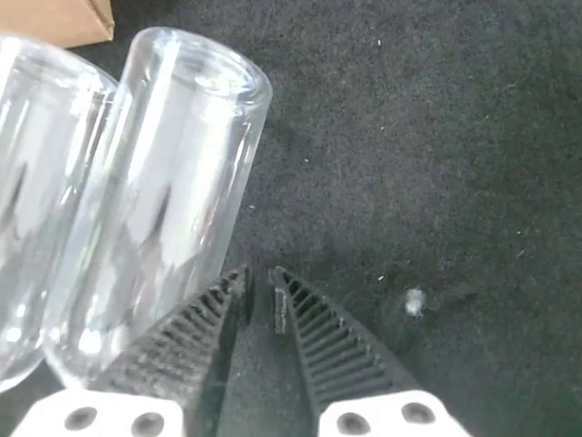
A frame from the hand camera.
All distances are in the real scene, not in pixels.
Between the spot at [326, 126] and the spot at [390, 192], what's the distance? about 3.2 centimetres
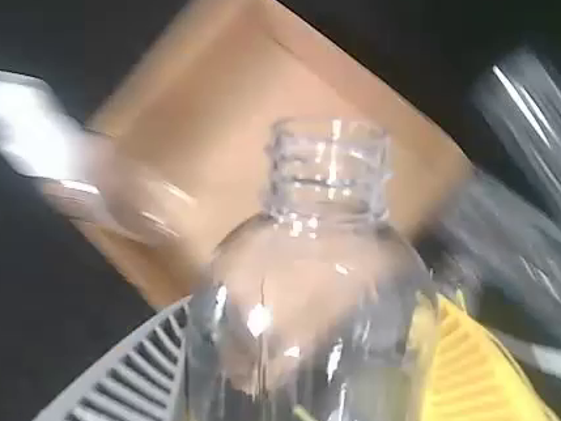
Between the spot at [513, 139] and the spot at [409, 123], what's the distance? about 6.6 centimetres
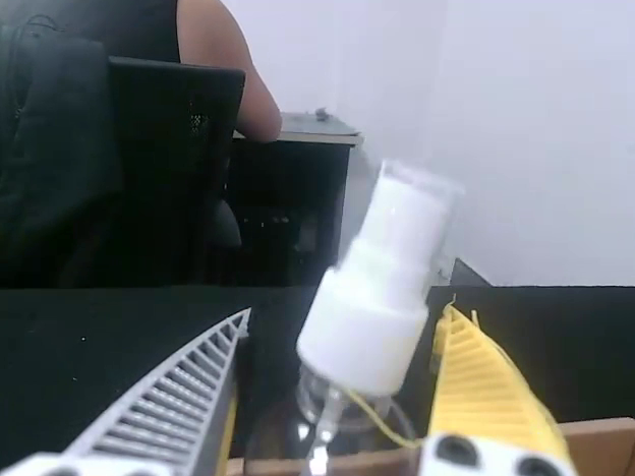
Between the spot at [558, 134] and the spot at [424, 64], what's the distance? about 60.1 centimetres
